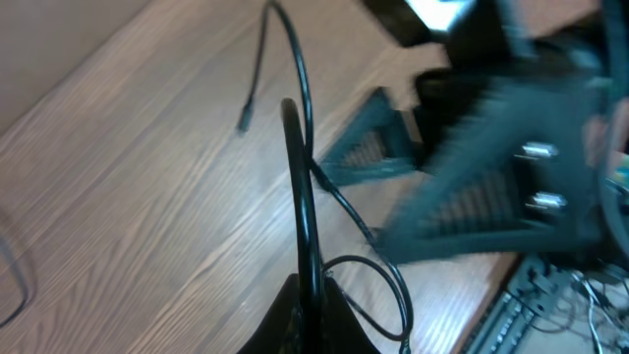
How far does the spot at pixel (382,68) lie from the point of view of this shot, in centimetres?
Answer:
~55.4 cm.
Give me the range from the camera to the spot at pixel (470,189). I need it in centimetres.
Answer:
~11.9 cm.
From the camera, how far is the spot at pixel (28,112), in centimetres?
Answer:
~50.5 cm.
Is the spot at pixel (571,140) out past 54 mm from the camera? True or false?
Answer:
True.
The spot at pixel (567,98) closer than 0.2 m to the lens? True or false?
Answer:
True.
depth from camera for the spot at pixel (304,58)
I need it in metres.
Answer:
~0.550 m.
